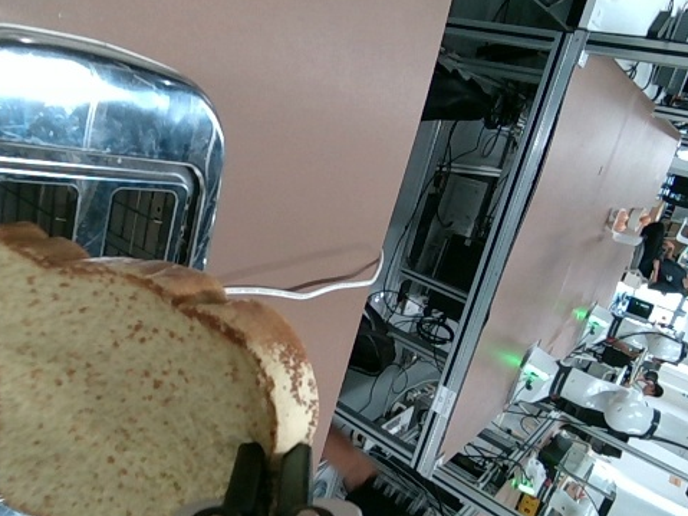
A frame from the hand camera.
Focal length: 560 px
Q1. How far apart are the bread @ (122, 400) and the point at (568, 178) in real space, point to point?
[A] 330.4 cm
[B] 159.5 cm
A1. B

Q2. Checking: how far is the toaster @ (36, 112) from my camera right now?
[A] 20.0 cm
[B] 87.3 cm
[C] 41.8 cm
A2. A

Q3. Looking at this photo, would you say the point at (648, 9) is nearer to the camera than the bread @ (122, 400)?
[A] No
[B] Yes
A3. A

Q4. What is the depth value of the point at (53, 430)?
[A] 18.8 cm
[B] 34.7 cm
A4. A

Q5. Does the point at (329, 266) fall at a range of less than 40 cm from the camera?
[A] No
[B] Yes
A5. A

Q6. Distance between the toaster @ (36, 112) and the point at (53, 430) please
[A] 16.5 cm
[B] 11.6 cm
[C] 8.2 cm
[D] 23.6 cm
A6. B

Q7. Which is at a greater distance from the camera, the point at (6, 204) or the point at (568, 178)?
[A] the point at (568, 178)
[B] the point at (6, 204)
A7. A

